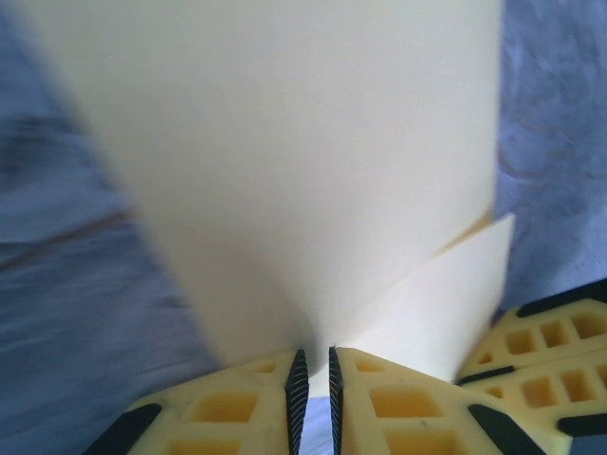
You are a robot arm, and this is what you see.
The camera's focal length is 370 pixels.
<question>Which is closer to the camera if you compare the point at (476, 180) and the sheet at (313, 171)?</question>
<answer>the sheet at (313, 171)</answer>
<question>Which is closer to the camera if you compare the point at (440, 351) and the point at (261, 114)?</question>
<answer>the point at (261, 114)</answer>
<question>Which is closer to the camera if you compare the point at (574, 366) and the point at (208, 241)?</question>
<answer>the point at (208, 241)</answer>
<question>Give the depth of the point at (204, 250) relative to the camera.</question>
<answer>7.0 cm</answer>
